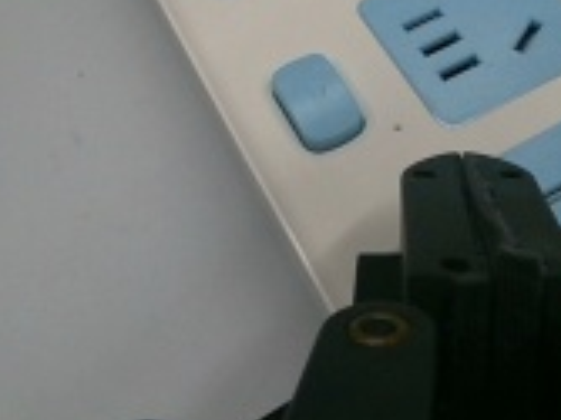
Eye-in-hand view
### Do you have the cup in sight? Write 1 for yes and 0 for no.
0

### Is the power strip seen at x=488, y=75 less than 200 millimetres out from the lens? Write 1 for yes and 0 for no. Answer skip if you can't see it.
1

